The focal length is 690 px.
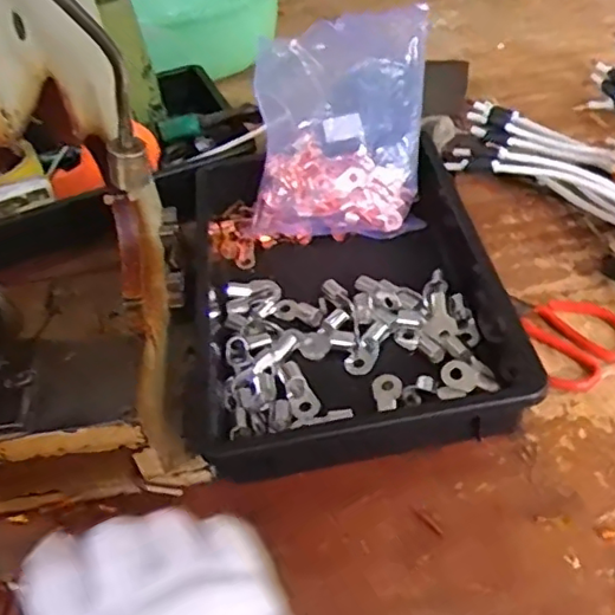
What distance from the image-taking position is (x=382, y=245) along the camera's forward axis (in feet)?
2.28

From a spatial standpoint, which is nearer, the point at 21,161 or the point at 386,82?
the point at 386,82

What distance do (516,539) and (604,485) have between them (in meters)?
0.08

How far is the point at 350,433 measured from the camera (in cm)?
47.0

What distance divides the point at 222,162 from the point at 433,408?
377mm

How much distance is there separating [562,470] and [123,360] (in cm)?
32.7

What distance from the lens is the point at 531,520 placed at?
46.8cm

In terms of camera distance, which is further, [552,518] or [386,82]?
[386,82]

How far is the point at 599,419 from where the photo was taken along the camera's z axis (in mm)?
518

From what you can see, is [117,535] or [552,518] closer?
[117,535]

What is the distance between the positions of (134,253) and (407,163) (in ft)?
0.95

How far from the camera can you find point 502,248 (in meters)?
0.67

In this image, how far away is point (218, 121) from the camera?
753mm

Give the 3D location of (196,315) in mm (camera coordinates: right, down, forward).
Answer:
(-99, 7, 623)

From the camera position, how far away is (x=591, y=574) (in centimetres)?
43.7

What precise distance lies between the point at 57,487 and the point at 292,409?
7.12 inches

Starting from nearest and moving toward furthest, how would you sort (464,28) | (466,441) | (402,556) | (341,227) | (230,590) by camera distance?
(230,590), (402,556), (466,441), (341,227), (464,28)

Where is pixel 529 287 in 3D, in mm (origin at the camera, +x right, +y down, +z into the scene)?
(206, -18, 631)

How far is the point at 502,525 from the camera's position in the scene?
1.544 feet

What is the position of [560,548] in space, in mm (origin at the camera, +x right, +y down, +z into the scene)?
(168, 160, 453)

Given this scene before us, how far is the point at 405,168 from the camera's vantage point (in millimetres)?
671

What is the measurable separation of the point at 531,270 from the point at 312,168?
23.2 cm

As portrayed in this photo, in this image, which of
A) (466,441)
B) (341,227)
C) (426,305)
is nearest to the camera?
(466,441)
